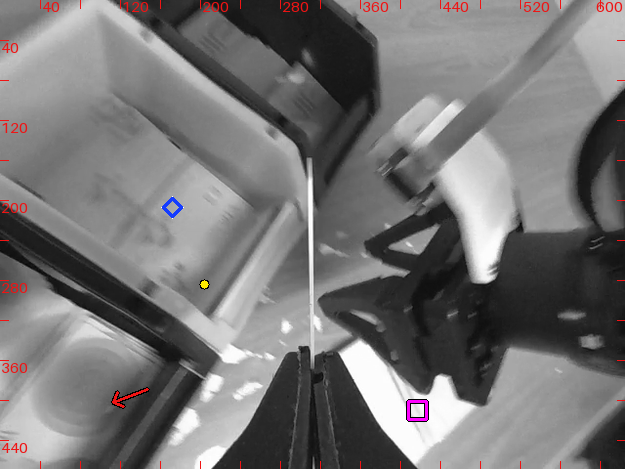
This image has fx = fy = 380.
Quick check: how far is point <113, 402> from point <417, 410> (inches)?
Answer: 8.7
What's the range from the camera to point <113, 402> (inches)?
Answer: 8.8
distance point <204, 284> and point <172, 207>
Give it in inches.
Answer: 2.2
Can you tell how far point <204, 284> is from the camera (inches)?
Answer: 10.1
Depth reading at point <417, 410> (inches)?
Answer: 11.9
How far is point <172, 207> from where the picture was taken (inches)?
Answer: 10.2
